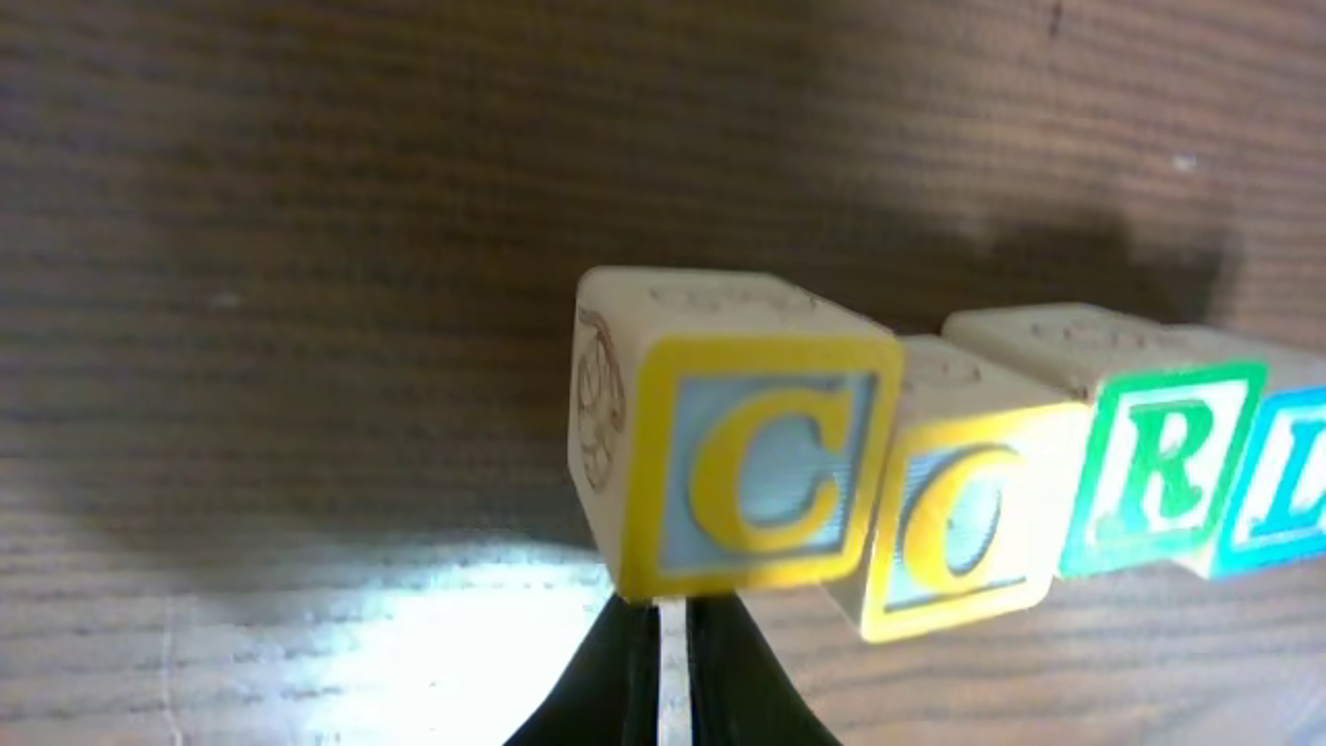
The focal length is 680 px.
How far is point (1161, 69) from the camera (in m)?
0.105
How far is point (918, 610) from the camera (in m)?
0.084
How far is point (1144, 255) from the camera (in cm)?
11.7
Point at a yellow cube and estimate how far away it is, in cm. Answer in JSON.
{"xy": [738, 380], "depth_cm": 6.5}
